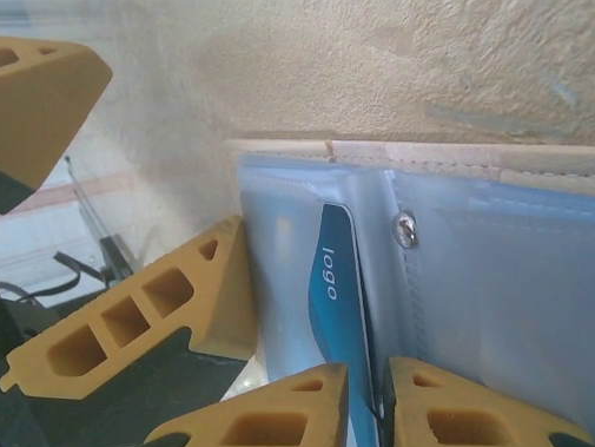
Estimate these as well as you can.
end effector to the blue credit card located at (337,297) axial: 1.8 centimetres
